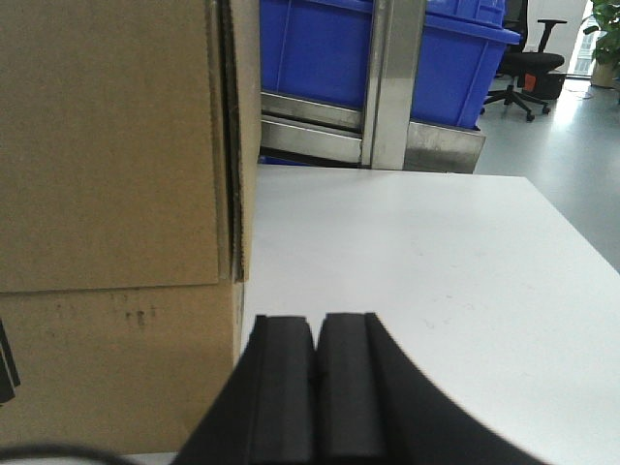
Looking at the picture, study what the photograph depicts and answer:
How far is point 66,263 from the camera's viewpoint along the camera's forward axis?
0.212 meters

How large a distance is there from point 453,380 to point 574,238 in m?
0.293

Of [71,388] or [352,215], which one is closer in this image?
[71,388]

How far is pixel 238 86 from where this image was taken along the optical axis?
20.0 cm

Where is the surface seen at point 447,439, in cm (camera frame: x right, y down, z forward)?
(1.9, 3.0, 6.6)

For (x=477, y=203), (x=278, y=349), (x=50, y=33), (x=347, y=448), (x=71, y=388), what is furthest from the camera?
(x=477, y=203)

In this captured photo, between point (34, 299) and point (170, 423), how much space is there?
10.8cm

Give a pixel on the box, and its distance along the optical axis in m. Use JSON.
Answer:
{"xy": [116, 194], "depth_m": 0.199}

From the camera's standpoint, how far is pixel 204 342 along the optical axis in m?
0.253

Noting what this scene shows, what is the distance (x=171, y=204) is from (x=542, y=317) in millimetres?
350

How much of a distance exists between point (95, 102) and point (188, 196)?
1.97 inches

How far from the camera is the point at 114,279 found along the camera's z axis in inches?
8.64

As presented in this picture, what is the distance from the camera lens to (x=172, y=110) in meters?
0.187

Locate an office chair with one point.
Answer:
[532, 68]

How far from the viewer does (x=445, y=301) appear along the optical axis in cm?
43.3

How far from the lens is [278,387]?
0.277 ft

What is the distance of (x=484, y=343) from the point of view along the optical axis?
1.272 ft

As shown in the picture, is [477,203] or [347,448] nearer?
[347,448]

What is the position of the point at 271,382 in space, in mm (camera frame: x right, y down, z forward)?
(-7, 30, 86)
